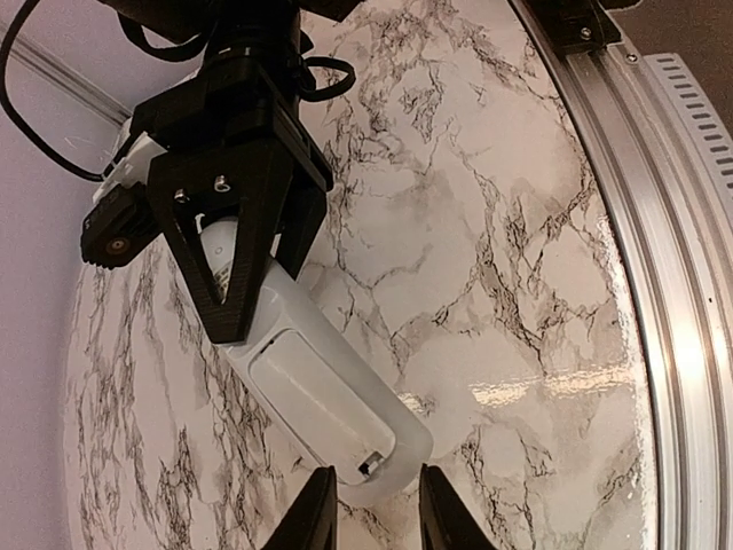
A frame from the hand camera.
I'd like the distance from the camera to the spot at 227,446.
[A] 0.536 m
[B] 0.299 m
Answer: B
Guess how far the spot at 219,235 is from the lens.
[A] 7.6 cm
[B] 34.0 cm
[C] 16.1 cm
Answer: C
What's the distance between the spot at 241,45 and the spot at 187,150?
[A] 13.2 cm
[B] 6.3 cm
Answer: B
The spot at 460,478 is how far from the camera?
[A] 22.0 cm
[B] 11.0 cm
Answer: A
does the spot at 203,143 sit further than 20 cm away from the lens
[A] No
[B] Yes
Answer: A
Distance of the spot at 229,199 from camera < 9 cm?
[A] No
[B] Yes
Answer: A
